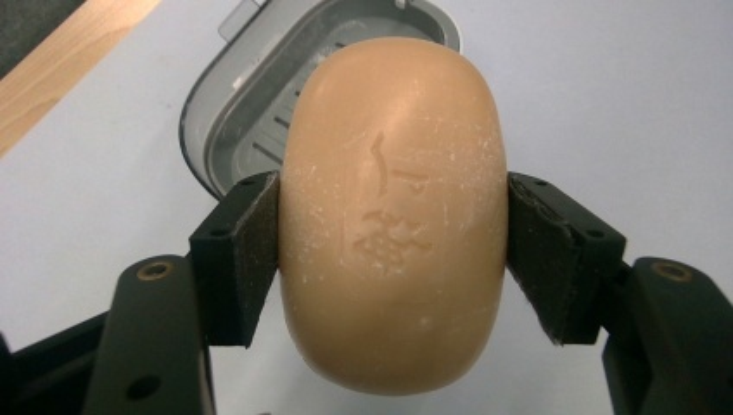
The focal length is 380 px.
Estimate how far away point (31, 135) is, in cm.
21.5
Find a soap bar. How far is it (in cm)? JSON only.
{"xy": [393, 220], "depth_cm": 8.3}
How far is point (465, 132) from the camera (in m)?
0.092
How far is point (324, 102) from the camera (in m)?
0.096
